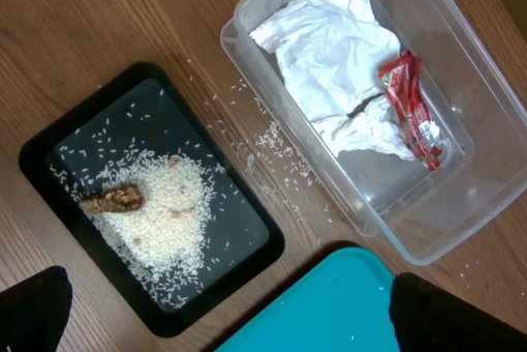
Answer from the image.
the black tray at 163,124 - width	19.8 cm
